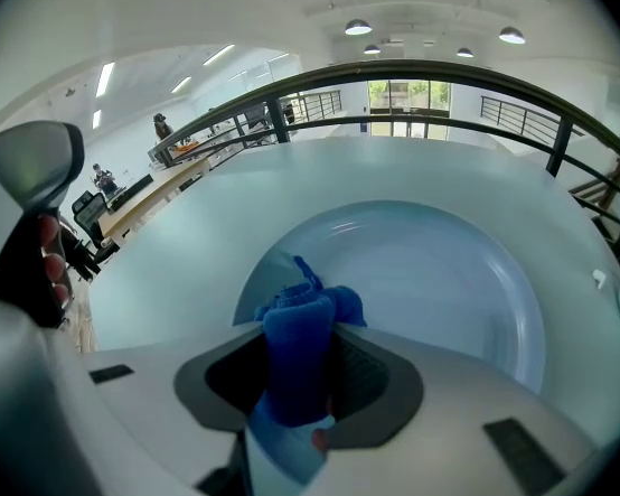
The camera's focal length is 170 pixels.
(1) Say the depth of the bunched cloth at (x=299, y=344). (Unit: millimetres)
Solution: 78 mm from the camera.
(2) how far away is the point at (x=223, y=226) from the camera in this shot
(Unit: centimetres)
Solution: 27.0 cm, roughly.
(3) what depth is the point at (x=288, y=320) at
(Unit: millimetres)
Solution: Approximately 79 mm.
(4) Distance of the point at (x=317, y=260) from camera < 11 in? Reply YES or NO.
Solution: YES
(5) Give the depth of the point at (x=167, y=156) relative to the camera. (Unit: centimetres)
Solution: Approximately 125.4 cm.
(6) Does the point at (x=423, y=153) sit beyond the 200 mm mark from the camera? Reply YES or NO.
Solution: YES
